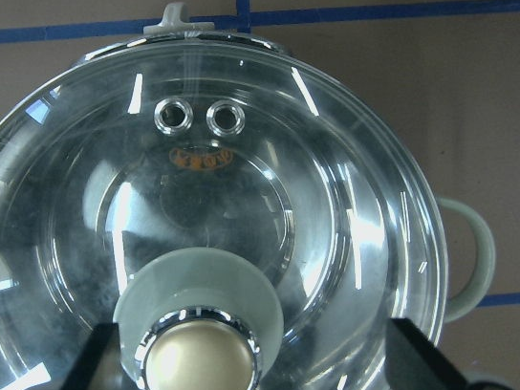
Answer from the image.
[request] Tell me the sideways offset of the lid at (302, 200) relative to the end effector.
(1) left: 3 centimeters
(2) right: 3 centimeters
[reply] 2
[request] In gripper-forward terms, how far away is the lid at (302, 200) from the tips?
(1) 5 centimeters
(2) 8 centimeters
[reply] 2
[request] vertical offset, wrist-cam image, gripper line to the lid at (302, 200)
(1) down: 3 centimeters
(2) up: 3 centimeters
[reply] 2
